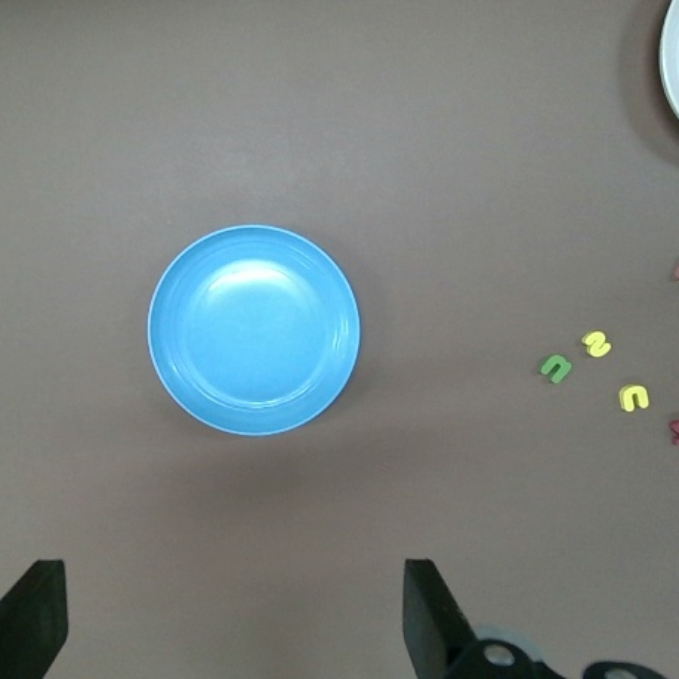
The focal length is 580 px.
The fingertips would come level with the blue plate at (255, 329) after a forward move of 15.4 inches.
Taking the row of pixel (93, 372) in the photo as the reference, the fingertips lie below it.
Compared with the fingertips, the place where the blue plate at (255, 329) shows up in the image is higher.
